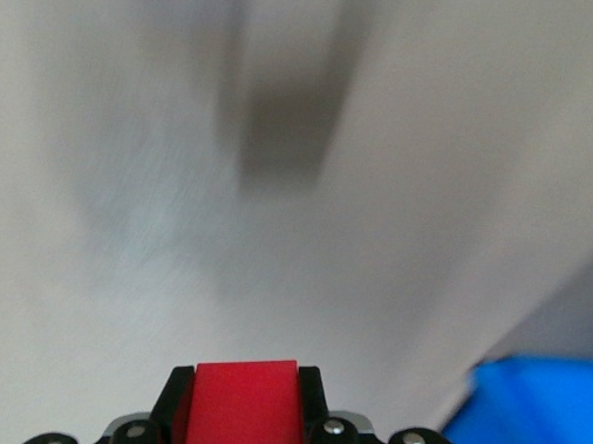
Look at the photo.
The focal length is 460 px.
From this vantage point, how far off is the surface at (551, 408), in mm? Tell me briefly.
I'd say 308 mm.

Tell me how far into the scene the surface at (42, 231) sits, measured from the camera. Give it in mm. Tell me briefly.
Estimated at 214 mm.

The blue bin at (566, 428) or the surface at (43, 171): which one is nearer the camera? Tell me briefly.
Pretty sure it's the surface at (43, 171).

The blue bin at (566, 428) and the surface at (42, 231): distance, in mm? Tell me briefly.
Just about 334 mm.

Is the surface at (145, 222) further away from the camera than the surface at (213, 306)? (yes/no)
no

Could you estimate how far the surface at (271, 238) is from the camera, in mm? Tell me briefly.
The surface at (271, 238) sits about 237 mm away.

